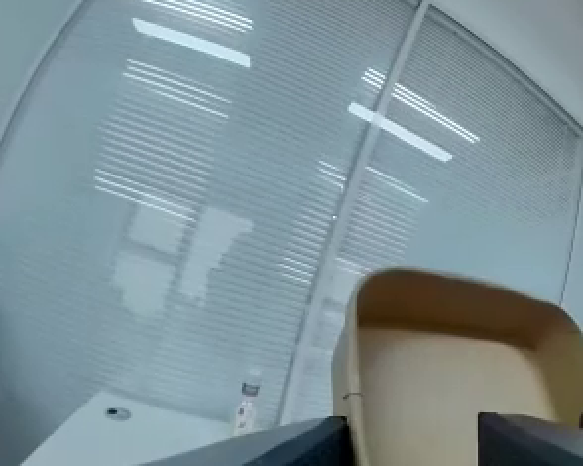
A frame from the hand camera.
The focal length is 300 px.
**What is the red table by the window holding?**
The table is white, not red; a bottle appears to be by it.

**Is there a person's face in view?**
No, none is visible.

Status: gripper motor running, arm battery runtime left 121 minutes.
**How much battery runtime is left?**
The arm battery has 121 minutes of runtime left.

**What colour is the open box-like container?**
Tan or light brown.

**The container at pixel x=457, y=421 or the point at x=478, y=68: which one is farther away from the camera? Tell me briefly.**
Probably the point at x=478, y=68.

